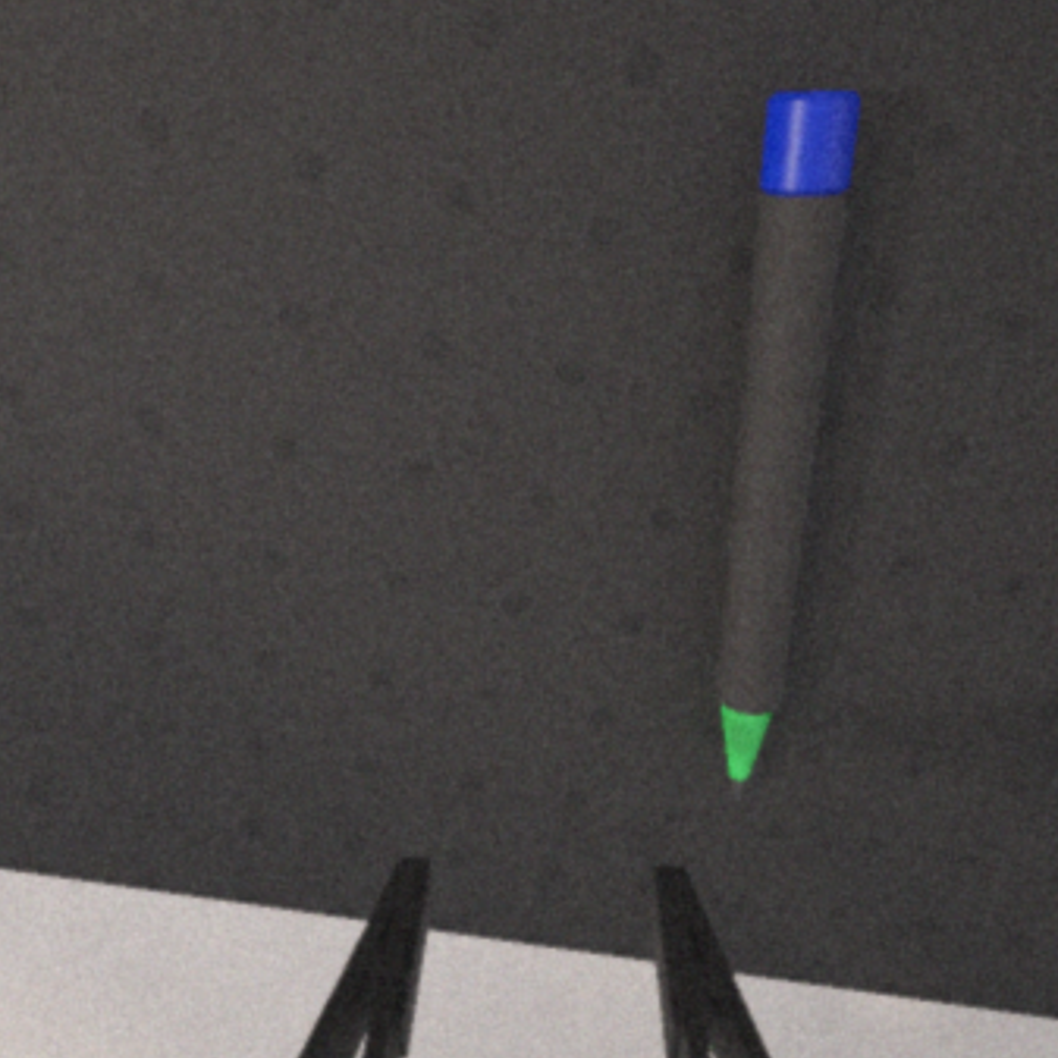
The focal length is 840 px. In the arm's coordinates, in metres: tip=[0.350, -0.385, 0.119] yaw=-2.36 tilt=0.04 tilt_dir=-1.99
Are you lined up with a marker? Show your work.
Marker: at (780, 400)
Spot straight below the gripper: (537, 675)
Offset right in the picture ≈ 0.039 m
Offset up in the picture ≈ 0.065 m
Picture right, in the arm's axes = (cos(yaw), sin(yaw)) = (cos(-2.36), sin(-2.36)) = (-0.710, -0.704)
Picture up, in the arm's axes = (-sin(yaw), cos(yaw)) = (0.704, -0.710)
Move = offset right * picture right + offset up * picture up = 0.039 * (-0.710, -0.704) + 0.065 * (0.704, -0.710) = (0.018, -0.074) m
Goal = tip + move = (0.350, -0.385) + (0.018, -0.074) = (0.368, -0.459) m
Length of the move = sqrt(0.018^2 + (-0.074)^2) = 0.076 m
Lined up (within 0.02 m)? 0.076 >= 0.02, so no
